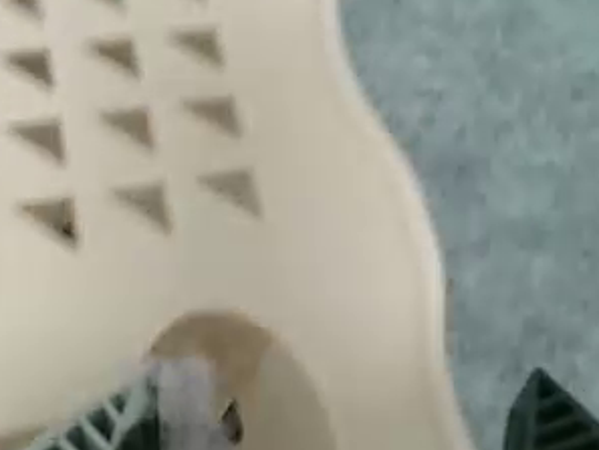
Query: What is the distance between the camera and the basket at (x=19, y=160)? Report lengths in m. Tell me briefly.
Result: Somewhere near 0.167 m.
Query: Camera distance of the spot at (x=497, y=233)? Report lengths in m. Tell me briefly.
Result: It's 0.194 m away.
Query: Give me the direct distance from the basket at (x=19, y=160) to the spot at (x=497, y=233). Report lengths in m. Tell me briefly.
Result: That's roughly 0.097 m.
Query: depth from camera for the spot at (x=349, y=384)
Report lengths in m. Tell me briefly.
Result: Looks like 0.169 m.
Query: Let me know the depth of the spot at (x=27, y=344). Report lengths in m. Tell me briefly.
Result: Maybe 0.157 m.
Query: The spot at (x=325, y=358) is how far from the camera? Report lengths in m. Tell me briefly.
Result: 0.169 m from the camera.
Query: How far from the camera would you say the spot at (x=390, y=166) is? Report lengths in m. Tell me briefly.
Result: Somewhere near 0.185 m.
Query: Compute the depth of the spot at (x=327, y=71) in camera coordinates. Report lengths in m. Tell me briefly.
Result: Approximately 0.188 m.
